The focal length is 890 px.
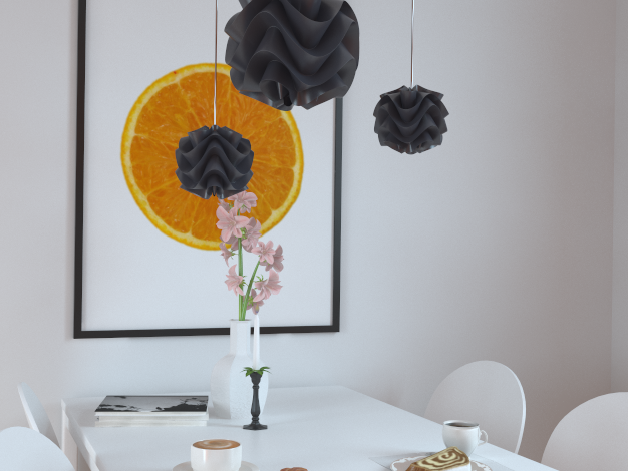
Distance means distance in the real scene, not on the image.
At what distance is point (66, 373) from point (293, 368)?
67cm

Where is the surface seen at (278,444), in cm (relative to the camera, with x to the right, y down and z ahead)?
(-8, 45, 192)

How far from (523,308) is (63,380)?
1513 millimetres

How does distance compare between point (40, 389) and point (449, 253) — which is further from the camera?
point (449, 253)

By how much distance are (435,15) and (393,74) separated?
0.25 m

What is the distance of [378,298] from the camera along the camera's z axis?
2.81 m

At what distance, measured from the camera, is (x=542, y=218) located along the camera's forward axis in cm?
304

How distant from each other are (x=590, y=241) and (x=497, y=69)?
0.68m

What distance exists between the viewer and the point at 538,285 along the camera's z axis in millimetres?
3029

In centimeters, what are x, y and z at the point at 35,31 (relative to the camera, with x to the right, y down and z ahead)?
(-76, -56, 242)

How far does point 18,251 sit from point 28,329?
22cm

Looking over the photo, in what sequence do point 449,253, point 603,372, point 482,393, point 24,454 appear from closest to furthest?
point 24,454, point 482,393, point 449,253, point 603,372

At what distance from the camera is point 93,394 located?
2.48m

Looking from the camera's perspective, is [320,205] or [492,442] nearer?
[492,442]

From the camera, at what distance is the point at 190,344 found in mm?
2579

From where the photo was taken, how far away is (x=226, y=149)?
1856 millimetres

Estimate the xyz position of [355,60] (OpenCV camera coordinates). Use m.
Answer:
(0.09, -0.38, 1.93)

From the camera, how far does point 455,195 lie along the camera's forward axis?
2.91 m

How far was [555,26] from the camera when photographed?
10.0 feet

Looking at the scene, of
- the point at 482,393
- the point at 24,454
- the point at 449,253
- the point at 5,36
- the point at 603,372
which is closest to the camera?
the point at 24,454

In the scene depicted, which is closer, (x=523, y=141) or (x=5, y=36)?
(x=5, y=36)

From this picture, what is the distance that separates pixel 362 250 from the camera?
278 centimetres

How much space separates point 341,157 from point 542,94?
0.79 metres
